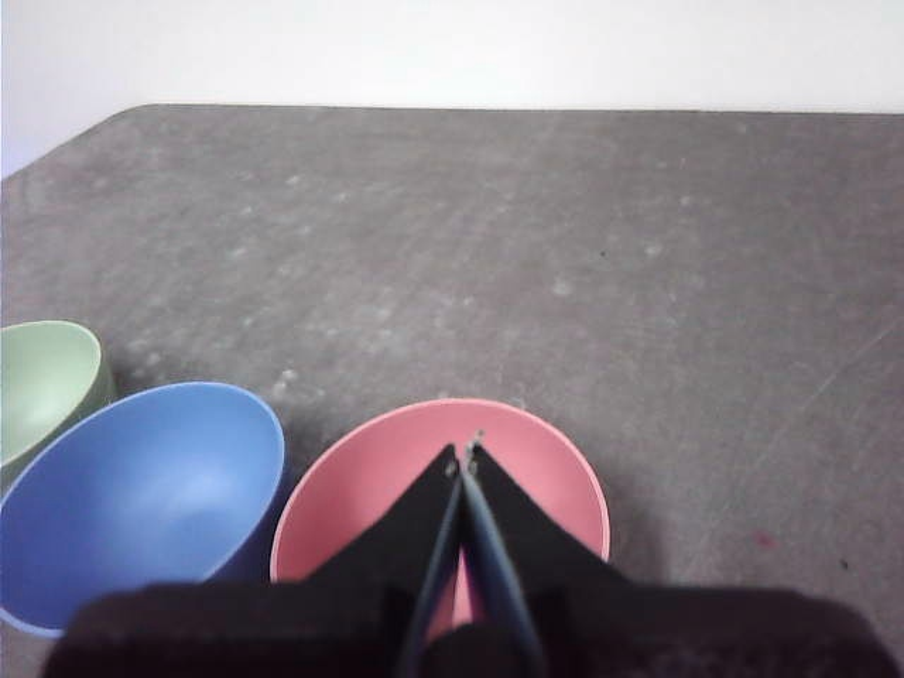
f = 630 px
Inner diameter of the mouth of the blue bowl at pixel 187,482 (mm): 136
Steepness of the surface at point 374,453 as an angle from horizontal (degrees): 72
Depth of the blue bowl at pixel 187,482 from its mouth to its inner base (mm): 68
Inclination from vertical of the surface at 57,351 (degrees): 22
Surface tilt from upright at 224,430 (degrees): 19
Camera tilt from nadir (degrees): 49
